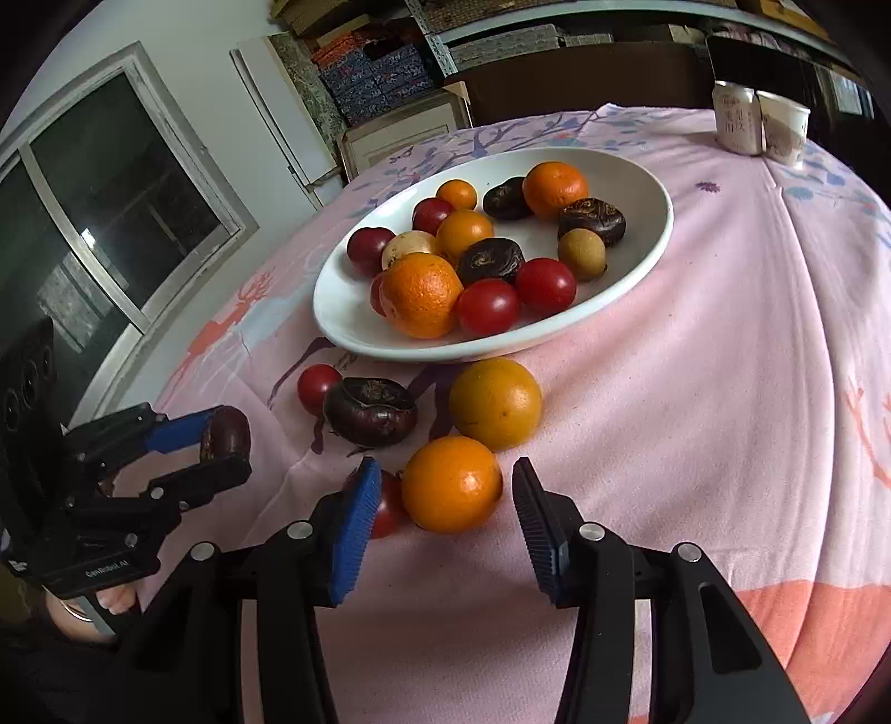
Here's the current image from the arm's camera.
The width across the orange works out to 3.6 centimetres.
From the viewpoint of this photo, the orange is 10.8 centimetres away.
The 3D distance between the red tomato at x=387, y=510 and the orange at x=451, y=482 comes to 3.6 centimetres.
